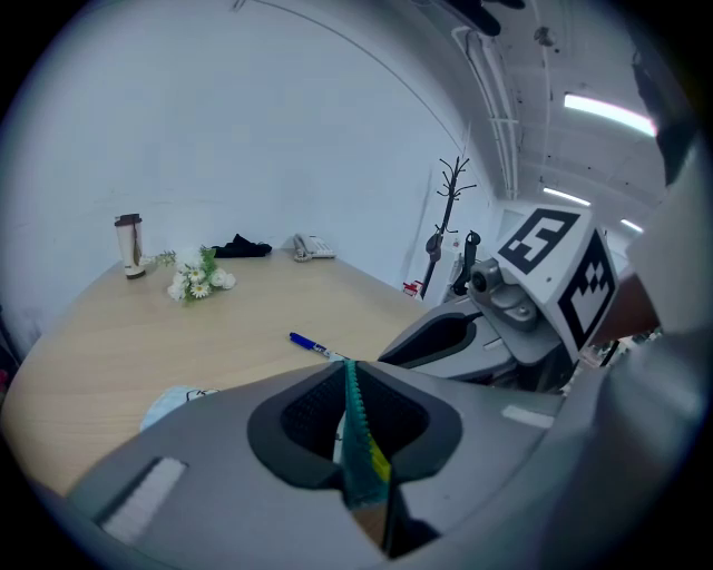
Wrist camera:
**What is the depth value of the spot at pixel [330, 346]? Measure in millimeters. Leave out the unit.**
271

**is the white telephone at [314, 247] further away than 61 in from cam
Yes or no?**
no

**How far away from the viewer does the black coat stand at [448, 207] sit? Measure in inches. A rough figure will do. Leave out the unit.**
55

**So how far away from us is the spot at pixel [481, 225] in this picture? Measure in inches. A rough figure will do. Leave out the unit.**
116

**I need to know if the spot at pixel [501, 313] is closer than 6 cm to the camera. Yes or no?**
no

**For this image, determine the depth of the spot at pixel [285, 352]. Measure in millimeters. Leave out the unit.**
239

